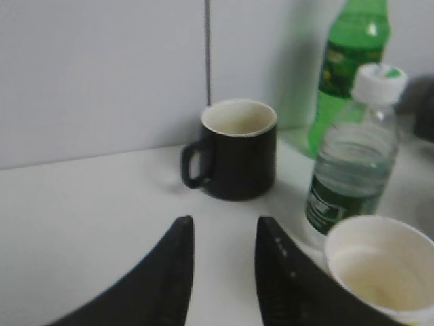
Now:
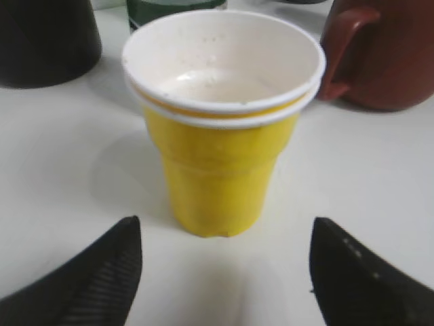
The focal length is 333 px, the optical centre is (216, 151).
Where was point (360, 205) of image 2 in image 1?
out of view
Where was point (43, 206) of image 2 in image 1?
[245, 304]
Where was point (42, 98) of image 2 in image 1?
[237, 212]
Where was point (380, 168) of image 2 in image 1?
out of view
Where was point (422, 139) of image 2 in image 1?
out of view
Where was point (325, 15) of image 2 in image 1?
out of view
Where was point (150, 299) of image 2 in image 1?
out of view
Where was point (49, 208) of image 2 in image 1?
[248, 306]
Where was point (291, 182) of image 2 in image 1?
out of view
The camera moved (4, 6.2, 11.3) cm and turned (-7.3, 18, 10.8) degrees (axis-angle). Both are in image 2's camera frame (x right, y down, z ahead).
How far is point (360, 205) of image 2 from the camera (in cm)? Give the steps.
Same point in image 1: out of view, so can't triangulate
Depth by eye ≈ 17.0 cm
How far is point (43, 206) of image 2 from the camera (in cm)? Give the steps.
Same point in image 1: (245, 304)
Lens distortion: small
Corrected for the turn = (245, 304) rotated by (7.3, -18, -10.8) degrees = (164, 258)
Parallax in x = 164 - 43 = 121 px
Pixels from centre = 164 - 216 = -52 px
Depth = (focal length · move right - pixels from centre · move ahead) / parallax = (333 · 4 - (-52) · 11.3) / 121 = (1332 - (-587.6)) / 121 = 1919.6 / 121 = 15.9 cm
